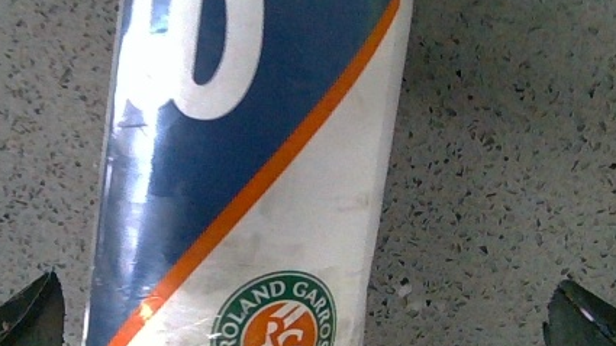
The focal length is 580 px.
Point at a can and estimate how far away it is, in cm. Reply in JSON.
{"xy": [248, 216], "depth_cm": 11.3}
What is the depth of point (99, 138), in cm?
20.2
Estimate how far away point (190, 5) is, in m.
0.110
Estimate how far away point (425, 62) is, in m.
0.177
